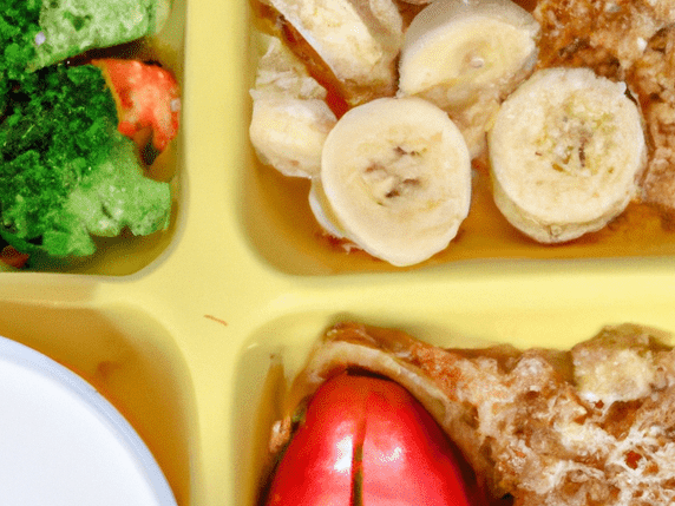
What distance is the banana round seen at x=567, y=153 from the camera at (centimeters)? Leave out the unit.
23
how far between the banana round seen at x=567, y=153 and the sliced banana seen at x=331, y=8
[centimeters] Leave out the unit.
5
What distance is the sliced banana seen at x=331, y=8 from the camera at (centimeters)? Leave out the unit.
23
Quick one: depth of pixel x=420, y=207 (centimeters)? Leave out the unit.
23
How far would I have to move to get from pixel x=432, y=24 to pixel x=420, y=207 in a straight line (centimeters)? Leave out the unit.
3
